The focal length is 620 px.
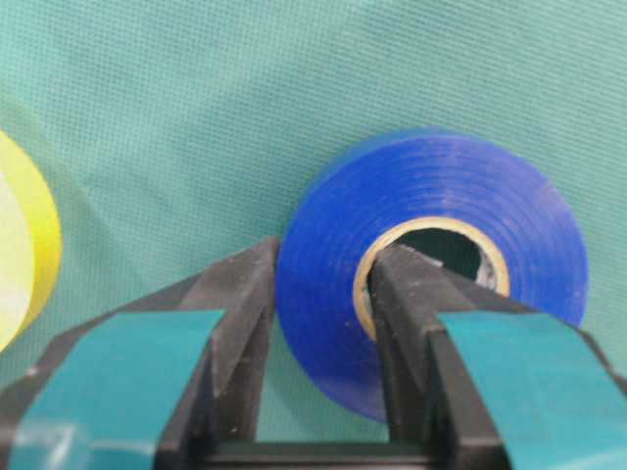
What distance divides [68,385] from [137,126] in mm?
104

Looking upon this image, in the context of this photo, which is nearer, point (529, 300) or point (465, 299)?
point (465, 299)

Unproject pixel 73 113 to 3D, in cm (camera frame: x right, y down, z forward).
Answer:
(-6.1, -3.1, 16.5)

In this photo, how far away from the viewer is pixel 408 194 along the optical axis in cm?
13.8

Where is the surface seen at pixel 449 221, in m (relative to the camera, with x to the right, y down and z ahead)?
(0.032, -0.002, 0.139)

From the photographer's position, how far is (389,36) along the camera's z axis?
16.2 cm

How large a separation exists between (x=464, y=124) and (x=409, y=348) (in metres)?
0.085

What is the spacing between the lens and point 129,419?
2.69 inches

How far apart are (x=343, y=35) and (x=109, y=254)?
8.7 centimetres

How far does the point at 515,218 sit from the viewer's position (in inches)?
5.40

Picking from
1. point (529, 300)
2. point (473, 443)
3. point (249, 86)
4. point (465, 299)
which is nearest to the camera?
point (473, 443)

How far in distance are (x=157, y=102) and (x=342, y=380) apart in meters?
0.086

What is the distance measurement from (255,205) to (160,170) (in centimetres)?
2.7

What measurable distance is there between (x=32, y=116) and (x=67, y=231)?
0.106 feet

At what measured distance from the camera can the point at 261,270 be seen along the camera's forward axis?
5.21 inches

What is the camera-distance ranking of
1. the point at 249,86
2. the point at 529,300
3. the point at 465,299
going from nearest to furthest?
the point at 465,299 < the point at 529,300 < the point at 249,86

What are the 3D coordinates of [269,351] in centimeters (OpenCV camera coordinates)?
(-1.0, 3.5, 18.1)

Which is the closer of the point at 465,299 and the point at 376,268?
the point at 465,299

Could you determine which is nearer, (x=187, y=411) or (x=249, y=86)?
(x=187, y=411)

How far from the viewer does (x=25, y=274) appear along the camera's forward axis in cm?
15.7

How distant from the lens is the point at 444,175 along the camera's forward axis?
0.136 m

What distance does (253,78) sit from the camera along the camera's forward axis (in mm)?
164

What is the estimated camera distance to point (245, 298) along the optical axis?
0.383ft
